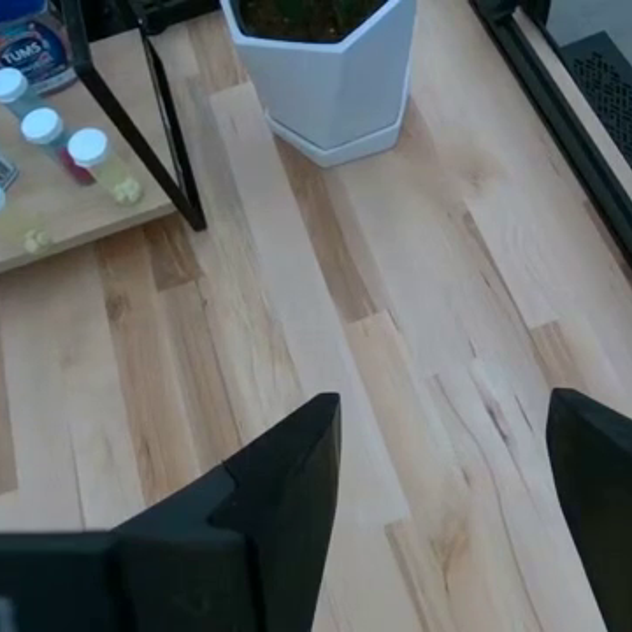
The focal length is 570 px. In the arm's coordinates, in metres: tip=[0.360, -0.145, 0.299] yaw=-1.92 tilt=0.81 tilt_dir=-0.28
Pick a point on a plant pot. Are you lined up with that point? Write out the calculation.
Plant pot: at (323, 64)
Where the gripper would land if lowered straight down: (440, 543)
Offset right in the picture ≈ -0.068 m
Offset up in the picture ≈ 0.286 m
Picture right, in the arm's axes = (cos(yaw), sin(yaw)) = (cos(-1.92), sin(-1.92)) = (-0.342, -0.940)
Picture up, in the arm's axes = (-sin(yaw), cos(yaw)) = (0.940, -0.342)
Move = offset right × picture right + offset up × picture up = -0.068 × (-0.342, -0.940) + 0.286 × (0.940, -0.342) = (0.292, -0.034) m
New position = tip + move = (0.360, -0.145) + (0.292, -0.034) = (0.652, -0.179) m
Distance to move = √(0.292² + (-0.034)²) = 0.294 m
Lined up (within 0.02 m)? 0.294 ≥ 0.02, so no
